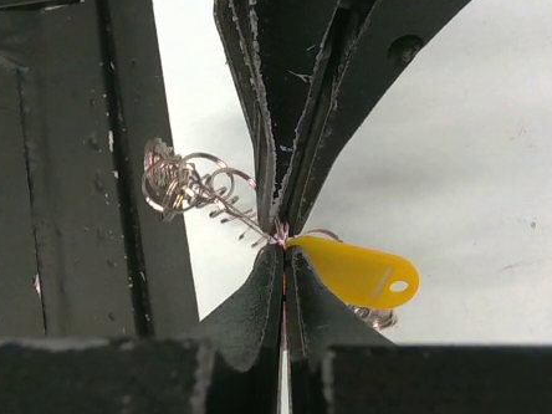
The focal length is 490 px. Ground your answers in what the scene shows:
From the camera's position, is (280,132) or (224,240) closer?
(280,132)

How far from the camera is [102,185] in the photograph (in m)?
0.342

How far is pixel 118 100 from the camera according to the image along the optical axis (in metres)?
0.356

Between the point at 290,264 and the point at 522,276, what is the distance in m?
0.280

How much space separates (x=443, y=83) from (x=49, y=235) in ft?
0.993

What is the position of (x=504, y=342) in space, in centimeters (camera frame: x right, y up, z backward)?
(16.0, -9.5, -33.6)

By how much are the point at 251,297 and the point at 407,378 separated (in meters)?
0.068

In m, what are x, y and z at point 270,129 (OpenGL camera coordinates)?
(-0.001, 0.021, -0.133)

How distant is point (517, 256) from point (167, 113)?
10.75 inches

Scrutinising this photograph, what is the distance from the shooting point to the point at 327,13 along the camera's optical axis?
0.333 feet

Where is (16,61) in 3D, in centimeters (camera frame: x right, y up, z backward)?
(-18.6, 10.5, -35.0)

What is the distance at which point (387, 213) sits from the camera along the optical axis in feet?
1.135

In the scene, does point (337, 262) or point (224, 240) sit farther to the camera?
point (224, 240)

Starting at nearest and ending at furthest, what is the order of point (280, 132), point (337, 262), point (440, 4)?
point (440, 4) → point (280, 132) → point (337, 262)

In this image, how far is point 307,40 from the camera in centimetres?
10.8

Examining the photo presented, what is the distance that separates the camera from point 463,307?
1.110ft

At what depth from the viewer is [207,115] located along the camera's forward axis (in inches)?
13.92

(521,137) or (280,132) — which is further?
(521,137)

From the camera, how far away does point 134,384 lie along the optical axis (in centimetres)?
3.3

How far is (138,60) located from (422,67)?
0.211m

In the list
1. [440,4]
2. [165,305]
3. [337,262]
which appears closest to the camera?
[440,4]

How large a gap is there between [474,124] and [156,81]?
0.237 m

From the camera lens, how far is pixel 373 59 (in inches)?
4.58
